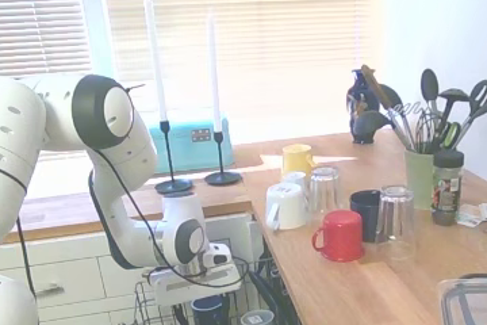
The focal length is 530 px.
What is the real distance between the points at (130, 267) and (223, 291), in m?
0.24
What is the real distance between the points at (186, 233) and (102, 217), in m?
0.16
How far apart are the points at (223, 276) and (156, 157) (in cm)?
39.2
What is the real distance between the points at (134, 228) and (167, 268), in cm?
15.9
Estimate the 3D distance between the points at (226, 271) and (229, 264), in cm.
2.4
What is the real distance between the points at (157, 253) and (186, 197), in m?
0.14
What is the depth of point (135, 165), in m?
0.89
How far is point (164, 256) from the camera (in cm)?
105.5
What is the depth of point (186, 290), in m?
1.21
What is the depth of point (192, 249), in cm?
106.8
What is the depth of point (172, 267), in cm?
119.5
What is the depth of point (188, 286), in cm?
120.4
